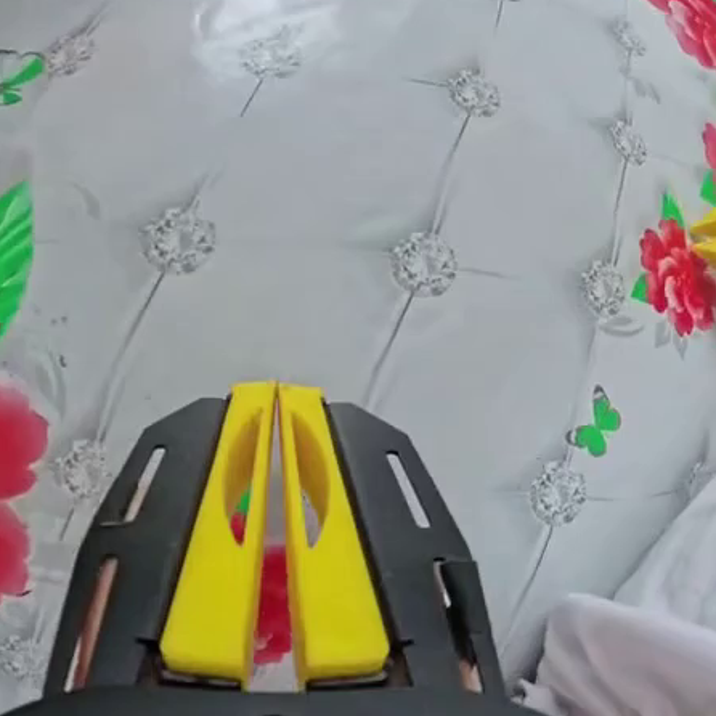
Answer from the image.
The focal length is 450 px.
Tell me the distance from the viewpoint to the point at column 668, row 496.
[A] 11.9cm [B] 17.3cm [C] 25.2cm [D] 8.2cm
C
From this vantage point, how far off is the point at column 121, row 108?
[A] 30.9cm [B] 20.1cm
B
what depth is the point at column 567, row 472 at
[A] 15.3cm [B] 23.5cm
B
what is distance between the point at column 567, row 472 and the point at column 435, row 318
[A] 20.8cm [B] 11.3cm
B
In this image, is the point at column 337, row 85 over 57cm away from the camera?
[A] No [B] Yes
A
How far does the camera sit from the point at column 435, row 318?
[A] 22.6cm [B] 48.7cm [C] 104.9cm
A
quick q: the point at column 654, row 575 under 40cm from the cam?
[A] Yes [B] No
A
